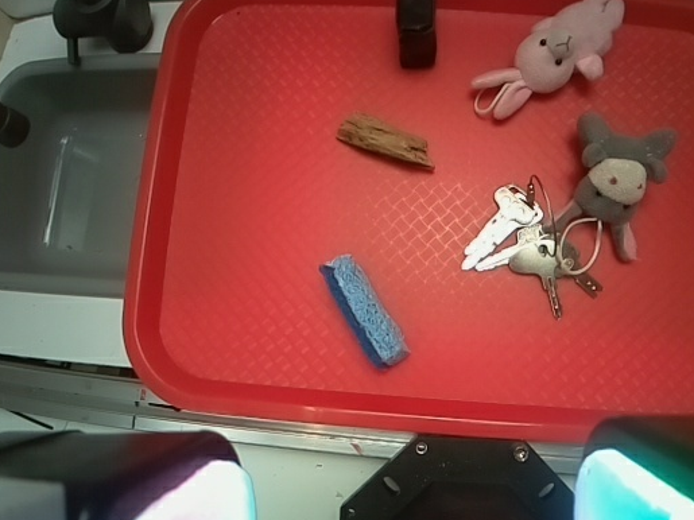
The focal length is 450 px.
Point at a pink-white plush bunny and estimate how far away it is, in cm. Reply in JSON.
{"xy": [557, 50], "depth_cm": 26.3}
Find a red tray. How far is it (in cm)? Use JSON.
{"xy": [262, 131], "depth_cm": 30.0}
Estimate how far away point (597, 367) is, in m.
0.28
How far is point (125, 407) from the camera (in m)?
0.29
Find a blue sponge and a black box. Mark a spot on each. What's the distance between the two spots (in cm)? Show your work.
Blue sponge: pixel (365, 310), depth ≈ 26.0 cm
Black box: pixel (418, 15), depth ≈ 26.3 cm
Difference across the image ≈ 18.2 cm
Depth difference = 26.3 - 26.0 = 0.3 cm
Distance = √(difference across the image² + depth difference²) = √(18.2² + 0.3²) = 18.2 cm
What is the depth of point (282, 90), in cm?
30.3
